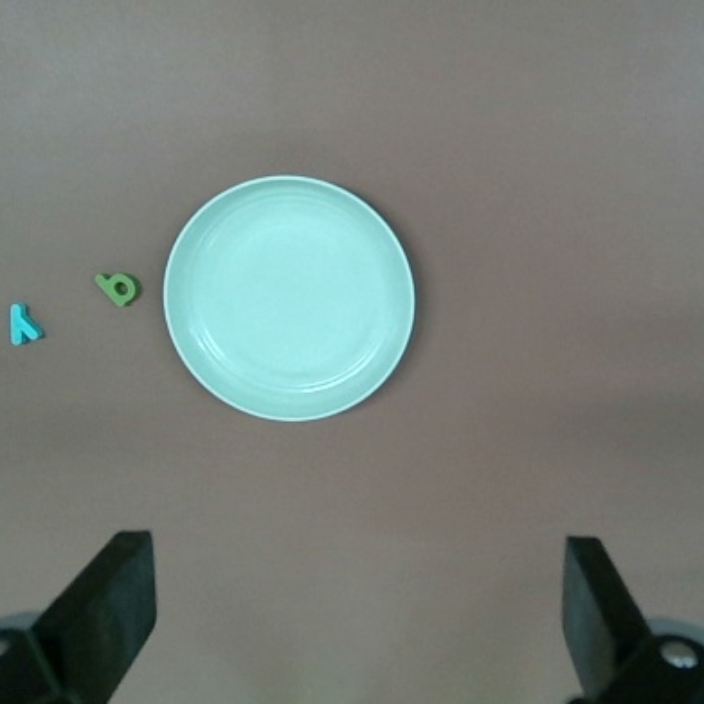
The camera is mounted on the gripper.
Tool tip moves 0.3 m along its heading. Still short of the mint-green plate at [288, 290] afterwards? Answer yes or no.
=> yes
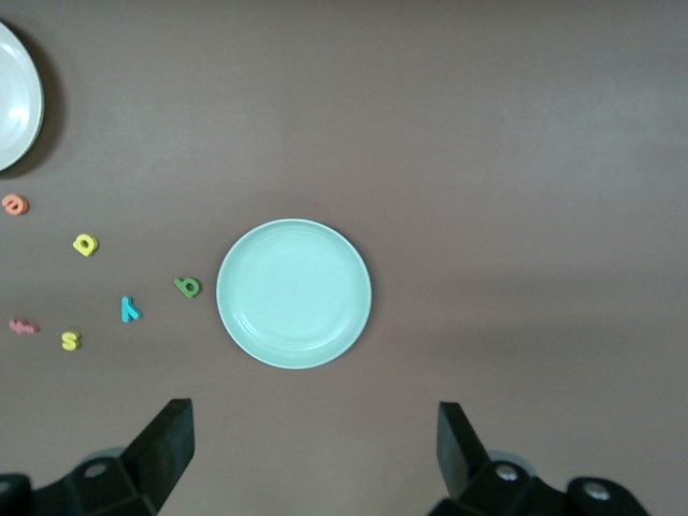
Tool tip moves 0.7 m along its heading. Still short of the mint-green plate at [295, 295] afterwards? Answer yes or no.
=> no
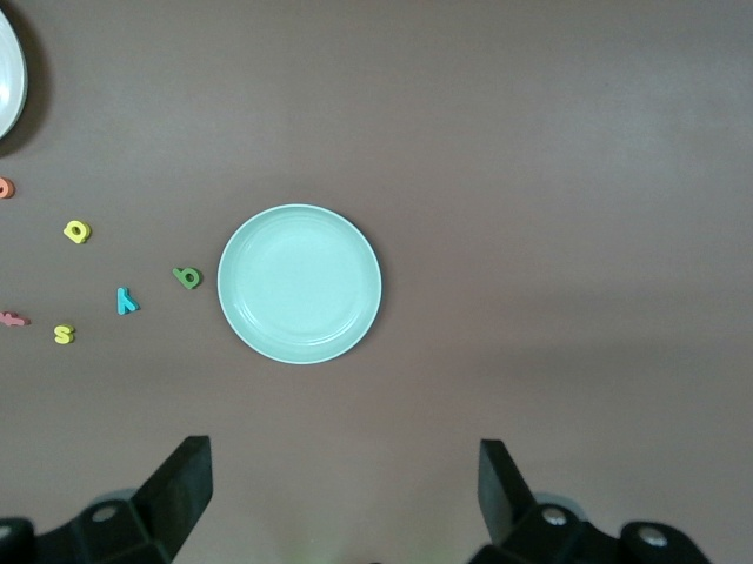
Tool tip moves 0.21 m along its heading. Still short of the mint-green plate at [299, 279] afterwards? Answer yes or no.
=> yes
